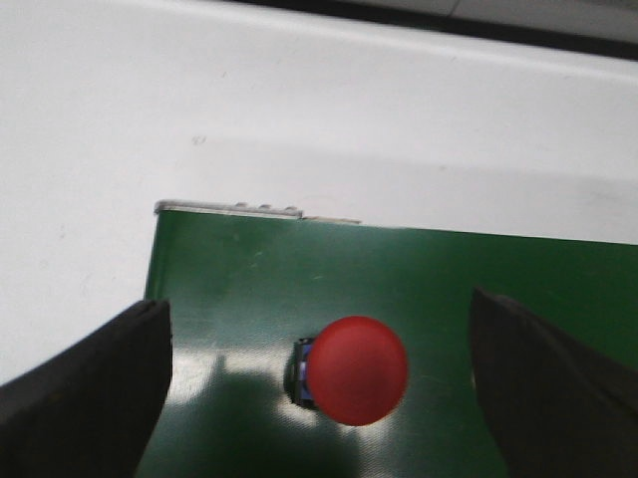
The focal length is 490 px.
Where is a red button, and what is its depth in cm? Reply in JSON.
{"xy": [357, 360], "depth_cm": 17.5}
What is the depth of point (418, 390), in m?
0.246
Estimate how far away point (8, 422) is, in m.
0.061
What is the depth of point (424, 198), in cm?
34.8
